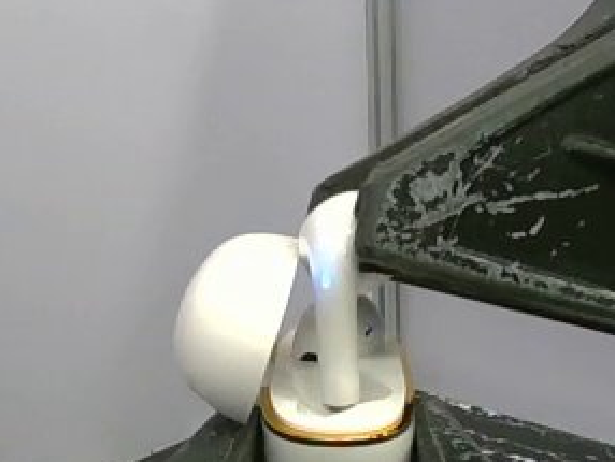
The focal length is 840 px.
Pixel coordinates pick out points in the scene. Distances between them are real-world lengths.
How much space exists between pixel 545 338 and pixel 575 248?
2.791 ft

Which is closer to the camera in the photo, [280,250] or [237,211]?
[280,250]

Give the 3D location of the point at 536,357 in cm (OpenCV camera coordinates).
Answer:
(26.4, 14.6, 94.7)

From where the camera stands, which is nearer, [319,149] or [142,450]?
[142,450]

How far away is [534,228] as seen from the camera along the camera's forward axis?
0.12 m

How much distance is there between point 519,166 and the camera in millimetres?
121

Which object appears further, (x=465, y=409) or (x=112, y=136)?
(x=465, y=409)

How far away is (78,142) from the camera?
0.76 metres

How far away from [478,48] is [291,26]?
0.677ft

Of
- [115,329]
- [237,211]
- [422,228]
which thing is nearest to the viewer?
[422,228]

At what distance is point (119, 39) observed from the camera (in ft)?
2.56

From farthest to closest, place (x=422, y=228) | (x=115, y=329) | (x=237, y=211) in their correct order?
(x=237, y=211), (x=115, y=329), (x=422, y=228)

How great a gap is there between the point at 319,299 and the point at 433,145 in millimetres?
27

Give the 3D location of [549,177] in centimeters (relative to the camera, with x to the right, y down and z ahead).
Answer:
(3.5, -0.8, 12.2)

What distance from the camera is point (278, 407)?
0.377 feet

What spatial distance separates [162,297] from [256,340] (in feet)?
2.46

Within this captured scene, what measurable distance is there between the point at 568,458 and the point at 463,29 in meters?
0.48

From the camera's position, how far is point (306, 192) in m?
0.98

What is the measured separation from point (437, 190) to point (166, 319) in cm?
76.2

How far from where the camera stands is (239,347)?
11.2 centimetres

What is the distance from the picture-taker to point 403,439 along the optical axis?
0.11m

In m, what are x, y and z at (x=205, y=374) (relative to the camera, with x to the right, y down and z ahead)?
(-0.014, 0.020, 0.114)

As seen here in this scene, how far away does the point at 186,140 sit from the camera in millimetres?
848
